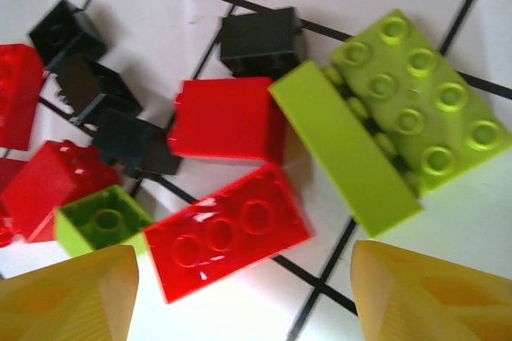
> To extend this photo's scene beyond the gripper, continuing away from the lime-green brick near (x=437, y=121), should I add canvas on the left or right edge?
left
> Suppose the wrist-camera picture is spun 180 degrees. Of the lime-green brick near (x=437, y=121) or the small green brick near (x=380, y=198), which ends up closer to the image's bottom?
the lime-green brick
